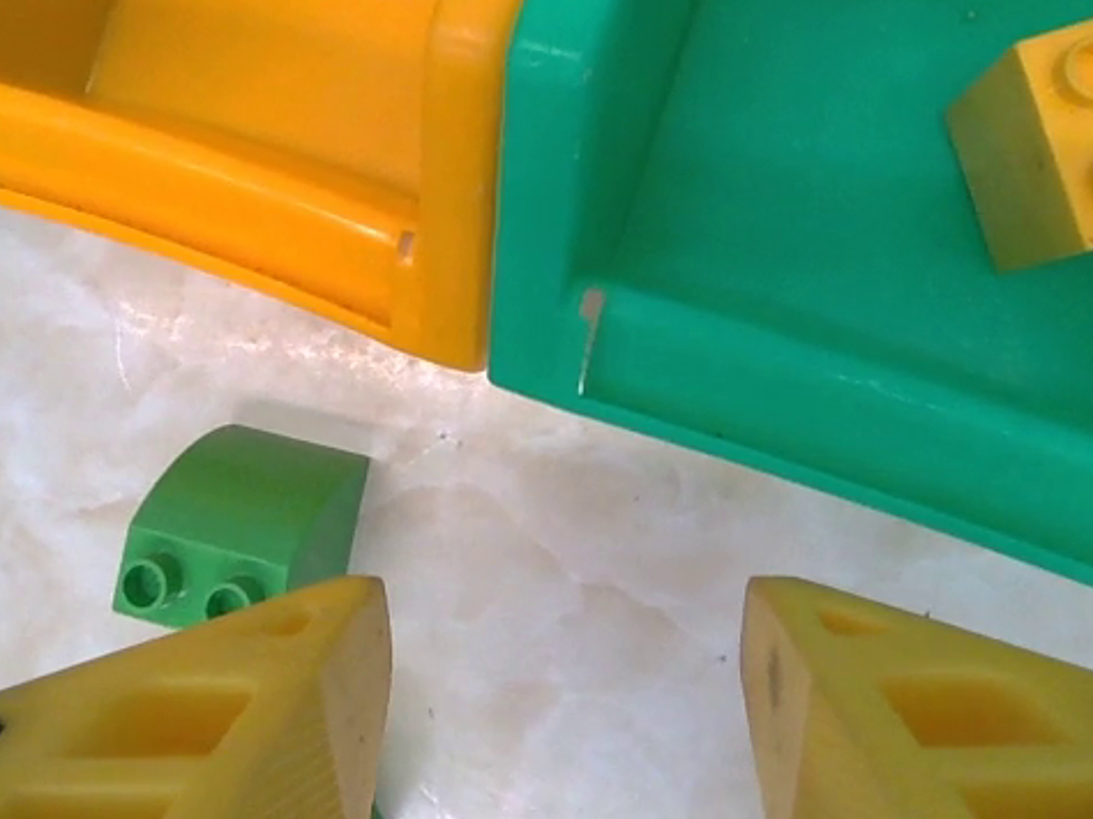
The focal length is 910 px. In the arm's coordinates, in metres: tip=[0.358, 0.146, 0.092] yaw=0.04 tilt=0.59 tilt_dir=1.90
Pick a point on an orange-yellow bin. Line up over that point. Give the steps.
Orange-yellow bin: at (261, 17)
Where the gripper would land: (641, 511)
Gap right in the image ≈ -0.078 m
Gap up in the image ≈ 0.101 m
Image right, in the arm's axes = (cos(yaw), sin(yaw)) = (cos(0.04), sin(0.04)) = (0.999, 0.040)
Image up, in the arm's axes = (-sin(yaw), cos(yaw)) = (-0.040, 0.999)
Move = gap right × image right + gap up × image up = -0.078 × (0.999, 0.040) + 0.101 × (-0.040, 0.999) = (-0.082, 0.098) m
Target = tip + move = (0.358, 0.146) + (-0.082, 0.098) = (0.276, 0.244) m
Length of the move = √((-0.082)² + 0.098²) = 0.128 m
Lined up to begin with (within 0.02 m)? 0.128 ≥ 0.02, so no
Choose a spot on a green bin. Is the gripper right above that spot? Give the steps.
Green bin: at (745, 178)
Where the gripper would land: (641, 511)
Gap right in the image ≈ 0.021 m
Gap up in the image ≈ 0.062 m
Image right, in the arm's axes = (cos(yaw), sin(yaw)) = (cos(0.04), sin(0.04)) = (0.999, 0.040)
Image up, in the arm's axes = (-sin(yaw), cos(yaw)) = (-0.040, 0.999)
Move = gap right × image right + gap up × image up = 0.021 × (0.999, 0.040) + 0.062 × (-0.040, 0.999) = (0.018, 0.063) m
Target = tip + move = (0.358, 0.146) + (0.018, 0.063) = (0.376, 0.209) m
Length of the move = √(0.018² + 0.063²) = 0.066 m
Lined up (within 0.02 m)? 0.066 ≥ 0.02, so no
